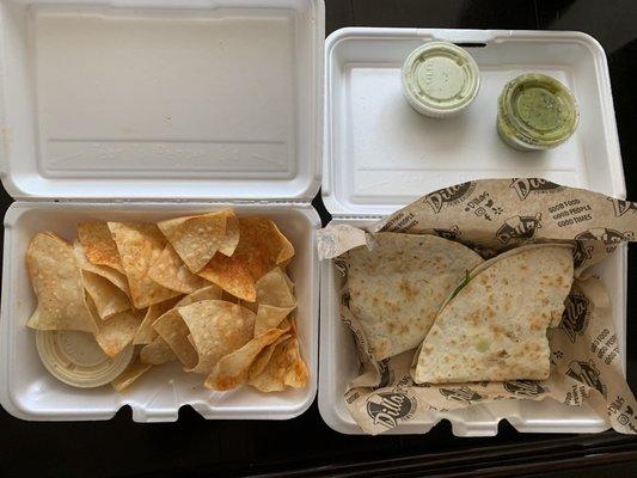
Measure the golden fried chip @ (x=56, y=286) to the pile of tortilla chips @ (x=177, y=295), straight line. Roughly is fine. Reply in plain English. 88mm
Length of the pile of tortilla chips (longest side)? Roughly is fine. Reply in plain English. Estimated 204mm.
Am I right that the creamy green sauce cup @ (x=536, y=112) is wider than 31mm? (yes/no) Yes
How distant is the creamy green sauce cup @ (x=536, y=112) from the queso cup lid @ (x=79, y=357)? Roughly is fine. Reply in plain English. 403mm or so.
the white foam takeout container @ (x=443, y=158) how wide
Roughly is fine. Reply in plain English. About 241mm.
